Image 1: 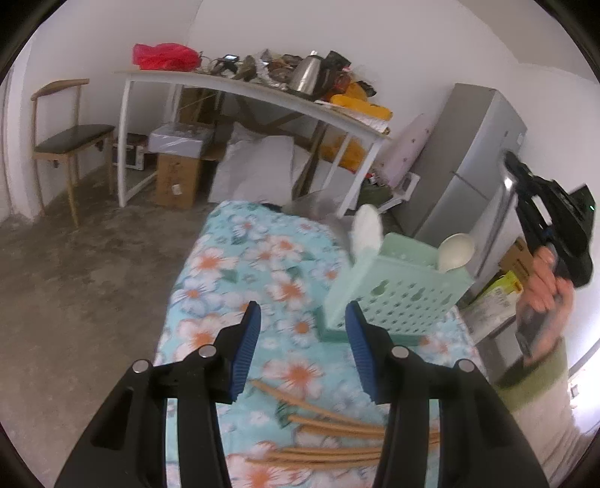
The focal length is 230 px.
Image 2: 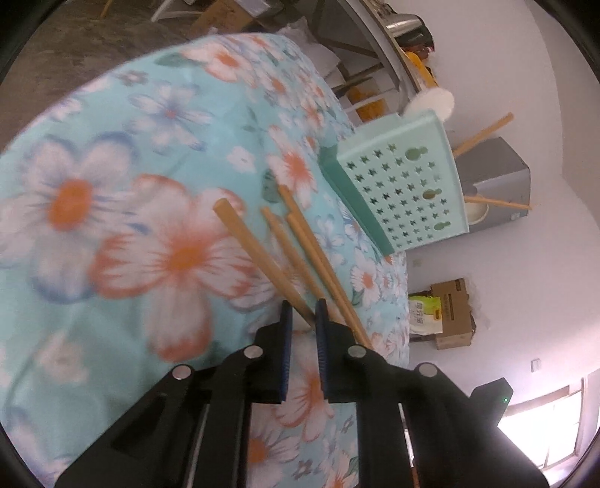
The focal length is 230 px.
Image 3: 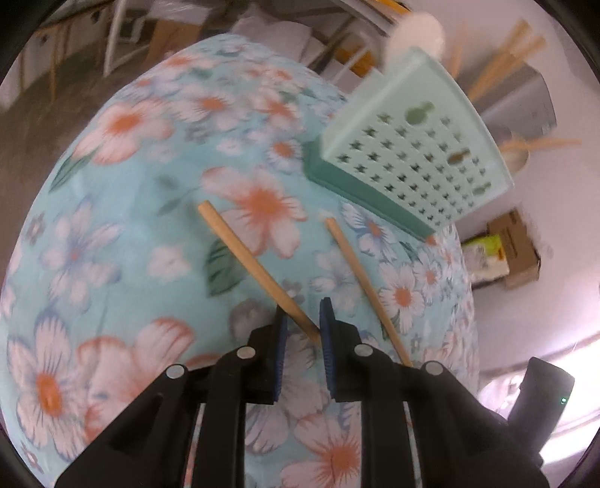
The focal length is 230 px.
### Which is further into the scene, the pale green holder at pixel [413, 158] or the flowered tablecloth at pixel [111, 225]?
pale green holder

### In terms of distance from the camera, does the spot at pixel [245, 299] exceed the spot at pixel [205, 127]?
no

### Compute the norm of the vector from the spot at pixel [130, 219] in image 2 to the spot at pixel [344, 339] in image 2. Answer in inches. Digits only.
3.8

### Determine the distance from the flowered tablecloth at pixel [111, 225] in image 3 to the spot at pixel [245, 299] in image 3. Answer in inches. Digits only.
3.0

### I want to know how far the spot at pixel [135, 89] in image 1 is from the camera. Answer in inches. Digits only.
41.7

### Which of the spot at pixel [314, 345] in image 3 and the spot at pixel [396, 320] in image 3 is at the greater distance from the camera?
spot at pixel [396, 320] in image 3

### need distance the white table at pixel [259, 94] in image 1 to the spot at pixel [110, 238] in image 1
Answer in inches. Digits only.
34.7

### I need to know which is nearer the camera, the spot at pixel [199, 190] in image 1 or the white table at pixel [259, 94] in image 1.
white table at pixel [259, 94] in image 1

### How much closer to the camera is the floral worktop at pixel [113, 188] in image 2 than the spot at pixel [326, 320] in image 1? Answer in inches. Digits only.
8.6

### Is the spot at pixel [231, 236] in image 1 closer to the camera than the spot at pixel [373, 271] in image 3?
no

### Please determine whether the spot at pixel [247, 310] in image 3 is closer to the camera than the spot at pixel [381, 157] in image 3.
yes

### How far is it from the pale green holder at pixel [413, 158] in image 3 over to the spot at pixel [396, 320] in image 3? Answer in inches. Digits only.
5.2

